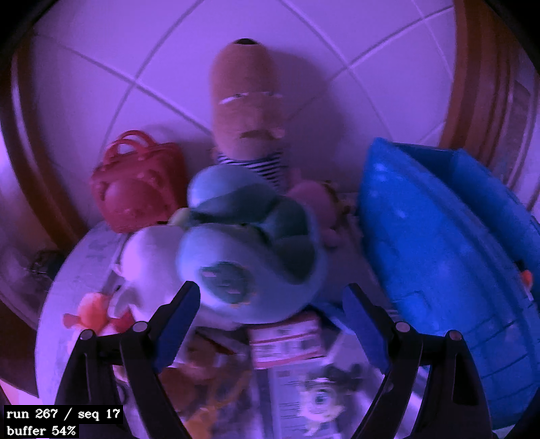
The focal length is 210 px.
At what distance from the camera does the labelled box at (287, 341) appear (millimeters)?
291 millimetres
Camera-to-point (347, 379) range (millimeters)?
255 millimetres
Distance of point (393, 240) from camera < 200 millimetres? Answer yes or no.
no
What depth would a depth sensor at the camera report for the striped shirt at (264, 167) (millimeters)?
459 millimetres
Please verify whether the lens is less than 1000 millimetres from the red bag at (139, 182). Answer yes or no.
yes
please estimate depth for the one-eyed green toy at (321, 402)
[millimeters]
219 millimetres
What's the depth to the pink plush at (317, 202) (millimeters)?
488 millimetres
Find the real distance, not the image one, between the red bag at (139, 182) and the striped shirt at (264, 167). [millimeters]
313 millimetres
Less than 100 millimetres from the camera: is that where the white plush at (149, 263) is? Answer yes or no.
no
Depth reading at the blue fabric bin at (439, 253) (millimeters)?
215 millimetres
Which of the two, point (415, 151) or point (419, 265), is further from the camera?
point (415, 151)
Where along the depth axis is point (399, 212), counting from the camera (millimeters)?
288 millimetres
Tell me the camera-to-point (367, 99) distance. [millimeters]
495 millimetres
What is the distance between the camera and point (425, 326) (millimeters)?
242 millimetres
